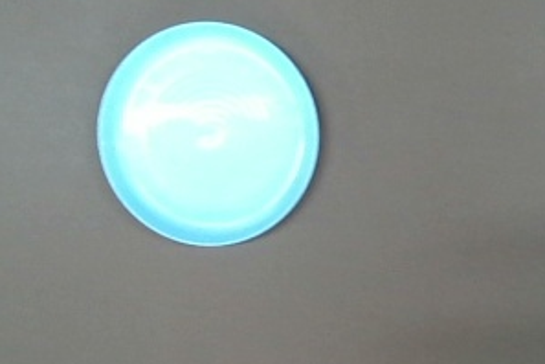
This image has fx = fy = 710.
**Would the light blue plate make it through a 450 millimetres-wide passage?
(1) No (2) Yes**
(2) Yes

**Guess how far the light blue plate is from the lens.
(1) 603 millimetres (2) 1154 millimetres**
(1) 603 millimetres

